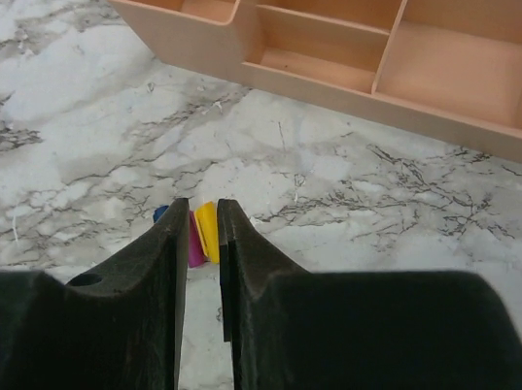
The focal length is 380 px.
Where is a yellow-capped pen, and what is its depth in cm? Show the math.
Location: (205, 215)
Opposite edges: (204, 205), (212, 261)
Apparent span = √((212 − 204)² + (261 − 205)²) = 57 px
True span ≈ 3.8 cm
Distance = focal length × true span ÷ apparent span = 380 × 3.8 ÷ 57 = 25.3 cm
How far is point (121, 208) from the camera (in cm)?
28.9
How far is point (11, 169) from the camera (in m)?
0.319
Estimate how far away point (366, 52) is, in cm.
23.2
